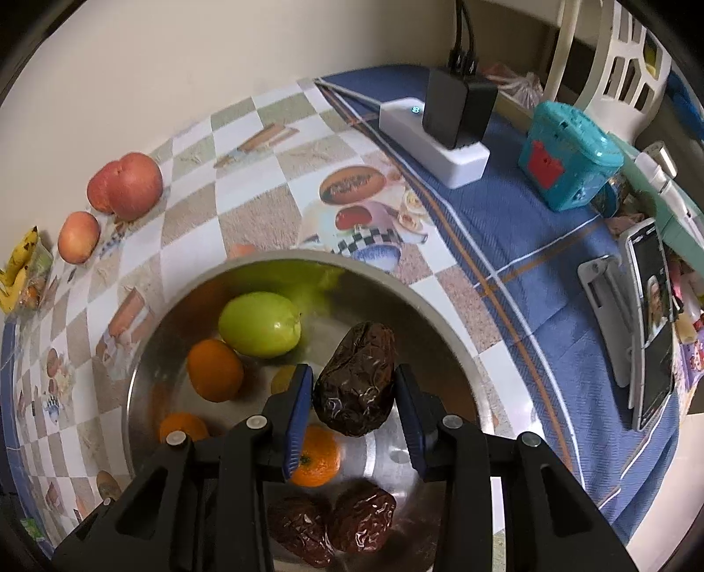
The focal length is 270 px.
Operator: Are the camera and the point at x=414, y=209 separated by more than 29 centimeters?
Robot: no
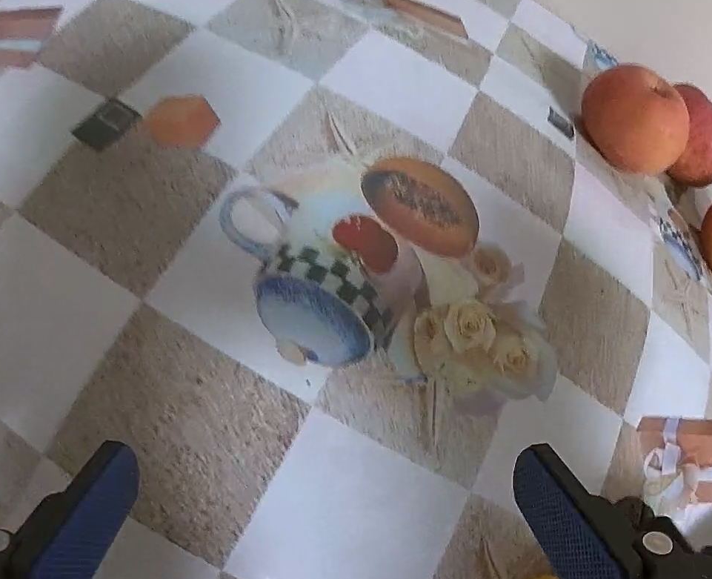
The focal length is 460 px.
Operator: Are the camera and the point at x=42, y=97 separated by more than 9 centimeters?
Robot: yes
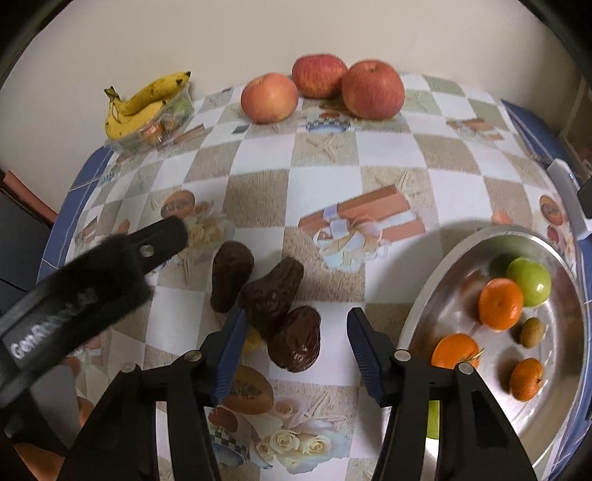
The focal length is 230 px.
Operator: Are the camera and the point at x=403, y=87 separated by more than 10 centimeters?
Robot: yes
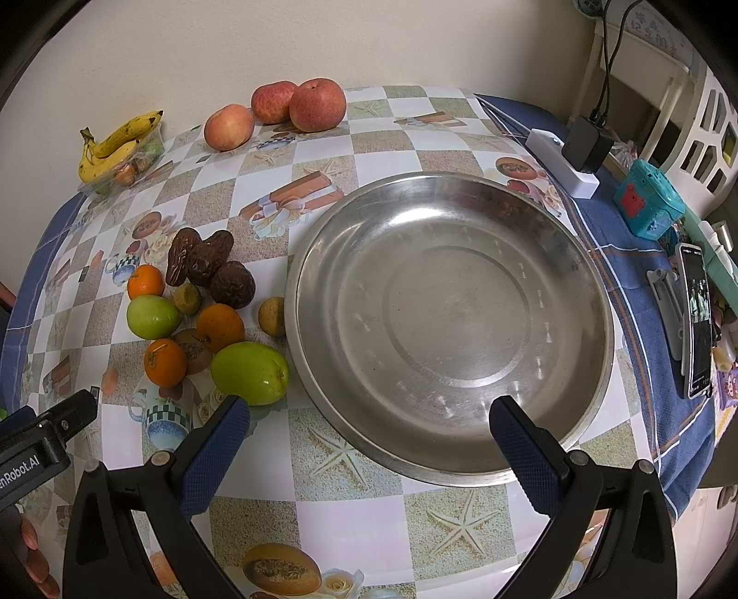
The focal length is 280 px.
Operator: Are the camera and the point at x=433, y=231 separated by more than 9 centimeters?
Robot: yes
